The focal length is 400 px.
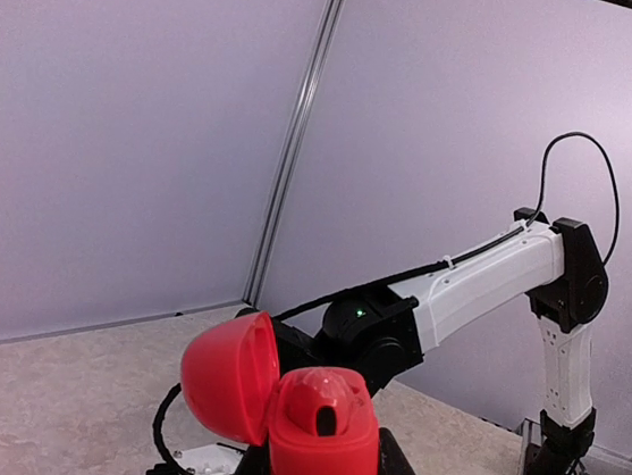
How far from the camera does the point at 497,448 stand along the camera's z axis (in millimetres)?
585

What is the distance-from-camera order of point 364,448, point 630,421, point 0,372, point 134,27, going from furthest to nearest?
1. point 630,421
2. point 134,27
3. point 0,372
4. point 364,448

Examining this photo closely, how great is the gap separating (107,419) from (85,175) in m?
0.376

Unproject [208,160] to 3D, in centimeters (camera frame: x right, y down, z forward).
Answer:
(-22.0, -15.7, 79.0)

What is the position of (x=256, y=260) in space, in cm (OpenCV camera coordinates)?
(-15.3, 6.0, 103.4)

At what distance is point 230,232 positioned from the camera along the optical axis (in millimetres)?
920

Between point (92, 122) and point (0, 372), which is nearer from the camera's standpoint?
point (0, 372)

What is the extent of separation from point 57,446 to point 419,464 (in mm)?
483

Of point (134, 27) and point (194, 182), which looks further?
point (194, 182)

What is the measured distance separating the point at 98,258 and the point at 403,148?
0.659 m

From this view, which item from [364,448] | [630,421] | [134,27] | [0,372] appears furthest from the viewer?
[630,421]

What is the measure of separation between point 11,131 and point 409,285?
0.552m

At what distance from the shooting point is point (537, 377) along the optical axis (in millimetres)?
705

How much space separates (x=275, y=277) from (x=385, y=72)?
579mm

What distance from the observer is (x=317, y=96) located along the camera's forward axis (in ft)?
3.177

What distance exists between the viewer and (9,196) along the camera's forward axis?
0.463 m

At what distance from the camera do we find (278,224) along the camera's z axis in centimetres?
102.4

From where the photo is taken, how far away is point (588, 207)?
2.166 feet

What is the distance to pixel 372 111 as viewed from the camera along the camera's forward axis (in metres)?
0.895

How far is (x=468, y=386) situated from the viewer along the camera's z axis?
0.780m

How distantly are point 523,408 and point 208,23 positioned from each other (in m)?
0.996

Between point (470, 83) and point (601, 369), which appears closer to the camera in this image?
point (601, 369)

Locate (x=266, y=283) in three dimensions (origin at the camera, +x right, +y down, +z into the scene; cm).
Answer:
(-13.1, 12.1, 104.5)
